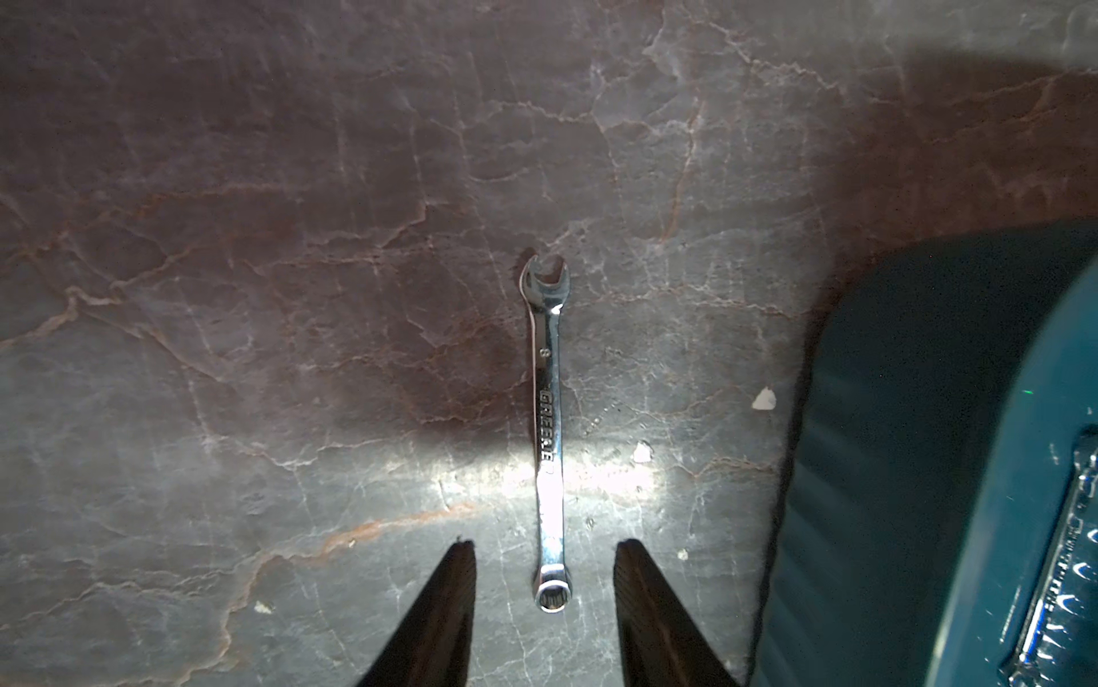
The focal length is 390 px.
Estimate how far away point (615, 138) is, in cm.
12.2
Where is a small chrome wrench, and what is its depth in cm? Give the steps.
Location: (546, 296)
Opposite edges: (544, 281), (545, 611)
Size in the image = sqrt((545 - 544)^2 + (611 - 281)^2) = 330 px
Actual size ≈ 11.5 cm
Distance from the camera = focal length * actual size / size in the image = 390 * 11.5 / 330 = 13.6 cm
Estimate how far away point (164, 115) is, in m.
0.109
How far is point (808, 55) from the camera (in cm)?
12.3
